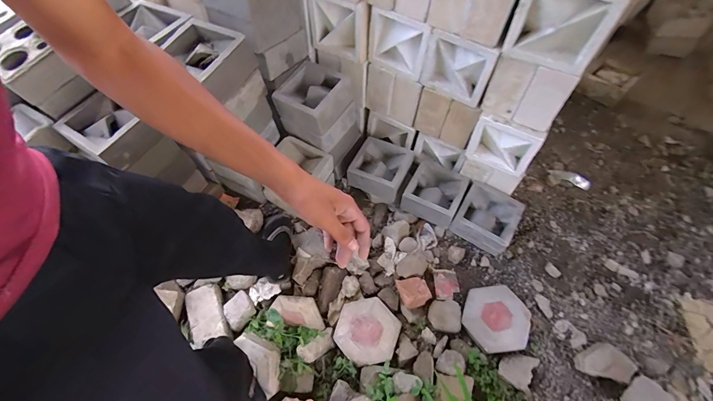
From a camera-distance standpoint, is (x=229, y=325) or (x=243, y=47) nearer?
(x=243, y=47)

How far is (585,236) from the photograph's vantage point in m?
1.283

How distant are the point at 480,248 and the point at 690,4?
1.810 metres

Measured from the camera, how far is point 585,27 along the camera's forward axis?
74.3 cm

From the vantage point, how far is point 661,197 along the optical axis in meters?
1.378

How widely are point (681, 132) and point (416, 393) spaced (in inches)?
69.08

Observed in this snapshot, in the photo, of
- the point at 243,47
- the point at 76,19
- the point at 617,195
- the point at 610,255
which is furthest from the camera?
the point at 617,195

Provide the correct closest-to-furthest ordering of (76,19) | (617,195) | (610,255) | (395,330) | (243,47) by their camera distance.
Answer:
1. (76,19)
2. (243,47)
3. (395,330)
4. (610,255)
5. (617,195)

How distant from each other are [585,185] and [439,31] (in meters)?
0.958

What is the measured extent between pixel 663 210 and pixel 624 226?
19.8 cm

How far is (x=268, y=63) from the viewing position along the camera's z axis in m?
1.058

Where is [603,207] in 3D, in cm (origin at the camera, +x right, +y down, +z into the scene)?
(101.3, 2.7, 135.3)

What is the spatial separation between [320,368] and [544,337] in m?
0.726

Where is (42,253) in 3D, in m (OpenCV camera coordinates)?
(-0.352, 0.059, 0.370)

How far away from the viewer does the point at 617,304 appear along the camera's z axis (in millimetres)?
1152

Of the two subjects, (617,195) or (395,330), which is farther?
(617,195)

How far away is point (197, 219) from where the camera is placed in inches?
26.11

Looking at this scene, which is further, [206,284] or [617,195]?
[617,195]

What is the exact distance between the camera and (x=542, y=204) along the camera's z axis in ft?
4.407

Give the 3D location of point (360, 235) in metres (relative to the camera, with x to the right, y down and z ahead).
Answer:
(0.006, 0.048, 0.458)

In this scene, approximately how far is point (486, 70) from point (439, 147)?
381 mm

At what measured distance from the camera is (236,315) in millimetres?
1111

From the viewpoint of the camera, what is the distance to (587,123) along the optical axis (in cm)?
158.4
